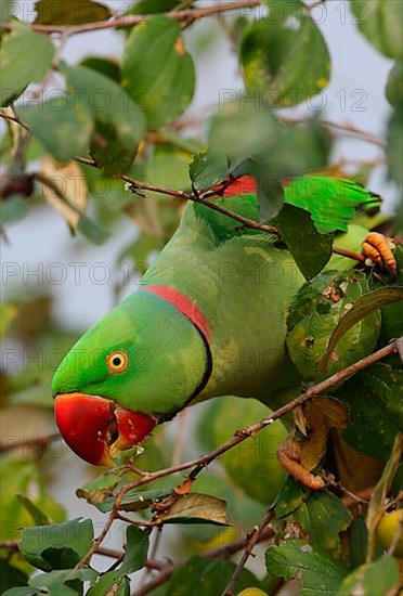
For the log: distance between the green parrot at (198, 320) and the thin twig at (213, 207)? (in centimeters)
approx 13.4 cm
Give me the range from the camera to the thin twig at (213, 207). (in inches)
Around 29.6 in.
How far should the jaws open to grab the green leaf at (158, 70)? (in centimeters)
roughly 4.1 cm
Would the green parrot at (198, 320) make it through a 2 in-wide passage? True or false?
false
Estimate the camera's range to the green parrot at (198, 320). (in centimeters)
Close to 87.6 cm.
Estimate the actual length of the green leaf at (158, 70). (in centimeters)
Around 6.1 cm long.
